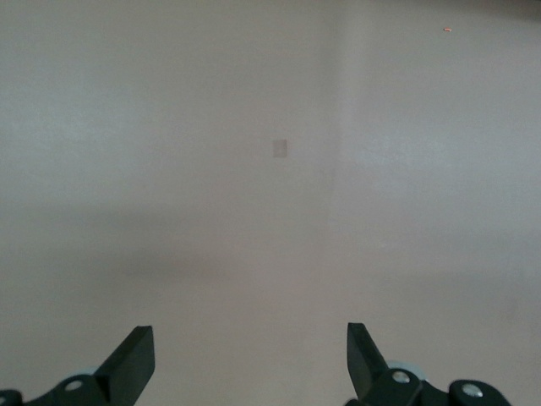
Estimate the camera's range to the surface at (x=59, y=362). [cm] ~56.1 cm
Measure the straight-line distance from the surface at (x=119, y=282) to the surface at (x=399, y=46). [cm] ~60.5 cm
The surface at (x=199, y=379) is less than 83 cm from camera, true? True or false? true
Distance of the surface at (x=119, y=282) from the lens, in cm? ~55.1 cm
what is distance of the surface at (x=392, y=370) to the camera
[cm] ~10.8 cm
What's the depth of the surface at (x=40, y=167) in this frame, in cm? ~52.2 cm
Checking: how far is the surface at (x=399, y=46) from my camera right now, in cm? ~52.6 cm
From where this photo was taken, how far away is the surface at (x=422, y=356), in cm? ~59.1 cm
